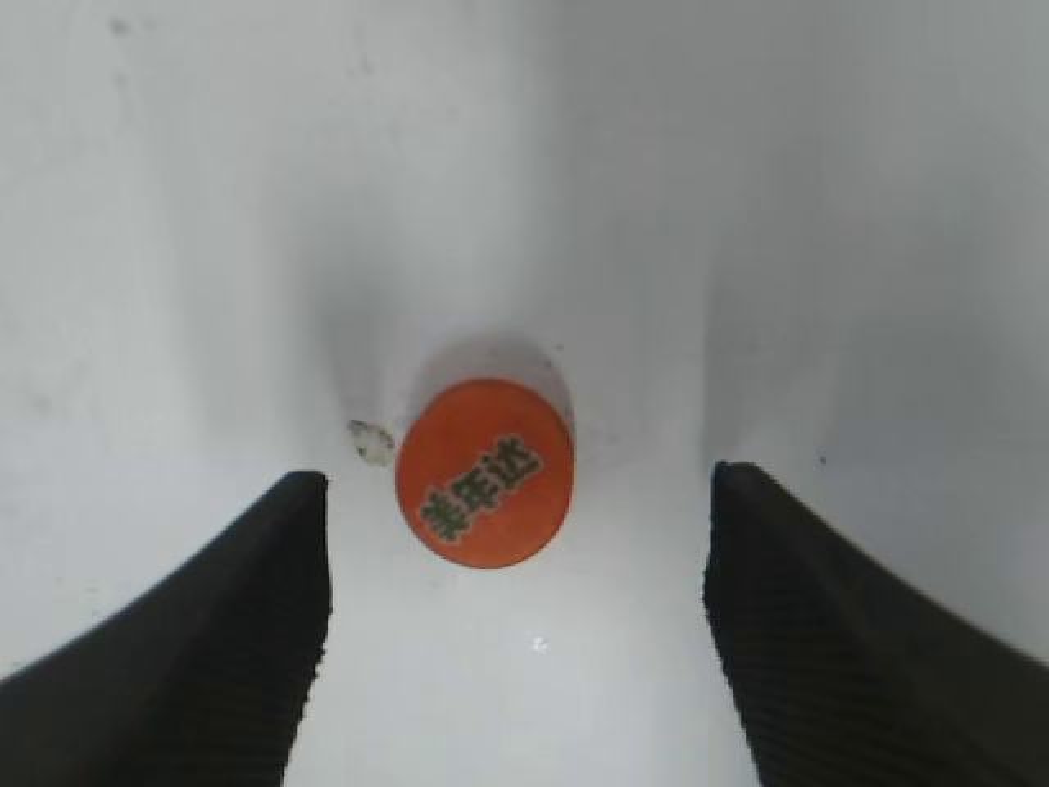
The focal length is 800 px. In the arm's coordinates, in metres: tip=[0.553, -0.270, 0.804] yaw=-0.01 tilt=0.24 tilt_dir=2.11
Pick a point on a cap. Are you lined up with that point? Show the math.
Cap: pixel (487, 473)
Spot straight below the gripper: (524, 516)
Gap right in the image ≈ -0.006 m
Gap up in the image ≈ 0.007 m
Image right, in the arm's axes = (cos(yaw), sin(yaw)) = (cos(-0.01), sin(-0.01)) = (1.000, -0.010)
Image up, in the arm's axes = (-sin(yaw), cos(yaw)) = (0.010, 1.000)
Move = gap right × image right + gap up × image up = -0.006 × (1.000, -0.010) + 0.007 × (0.010, 1.000) = (-0.006, 0.007) m
Goal = tip + move = (0.553, -0.270) + (-0.006, 0.007) = (0.547, -0.263) m
Distance to move = √((-0.006)² + 0.007²) = 0.009 m
Lined up (within 0.02 m)? 0.009 < 0.02, so yes
